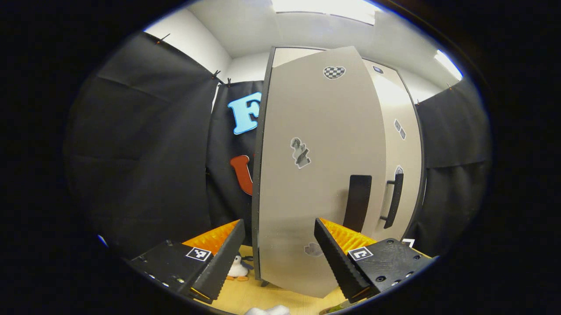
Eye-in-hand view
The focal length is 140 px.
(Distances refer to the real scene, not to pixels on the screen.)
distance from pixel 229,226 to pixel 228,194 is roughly 35.7 inches
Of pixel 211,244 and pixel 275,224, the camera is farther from pixel 275,224.
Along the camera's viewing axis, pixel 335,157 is 9.4 inches out.
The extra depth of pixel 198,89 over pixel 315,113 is 16.4 inches.
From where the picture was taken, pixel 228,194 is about 36.8 inches away.
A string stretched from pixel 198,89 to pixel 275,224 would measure 37.4 inches.
